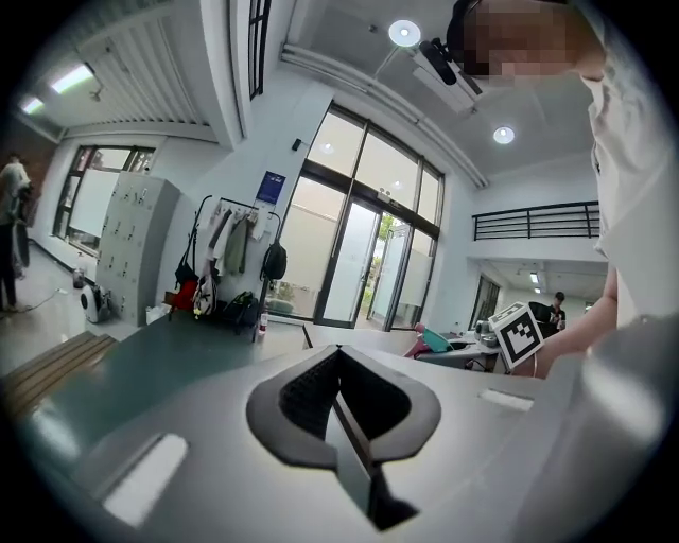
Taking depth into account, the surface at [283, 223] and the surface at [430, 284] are 3.42 m apart.
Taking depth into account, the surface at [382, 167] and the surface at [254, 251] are 2.92 m apart.
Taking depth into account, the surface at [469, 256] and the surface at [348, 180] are 3.78 m apart.
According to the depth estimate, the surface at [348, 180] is 2.65 m from the camera.
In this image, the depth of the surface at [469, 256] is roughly 3.73 m.
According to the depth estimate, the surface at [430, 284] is 3.54 m from the camera.
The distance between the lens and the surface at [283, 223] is 2.33 m.
